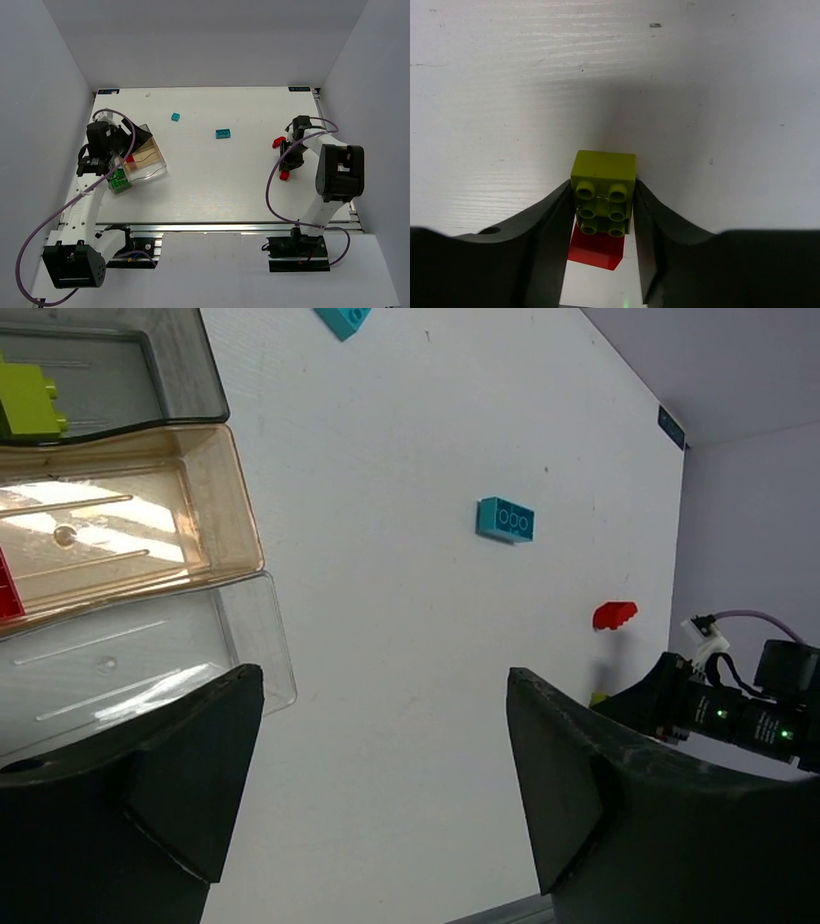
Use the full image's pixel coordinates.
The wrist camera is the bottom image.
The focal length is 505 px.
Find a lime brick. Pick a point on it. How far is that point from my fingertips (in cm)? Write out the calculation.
Where the fingertips would meet: pixel (382, 677), depth ≈ 14.9 cm
Lime brick: pixel (28, 401), depth ≈ 22.7 cm
Forward = object depth − fingertip depth = 22.7 − 14.9 = 7.8 cm
Right of the fingertips ≈ -16.5 cm
Down from the fingertips ≈ -11.7 cm
Total distance = √(forward² + right² + down²) = √(7.8² + (-16.5)² + (-11.7)²) = 21.7 cm
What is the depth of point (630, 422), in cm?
70.0
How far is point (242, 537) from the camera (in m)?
0.281
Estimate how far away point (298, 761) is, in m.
0.369
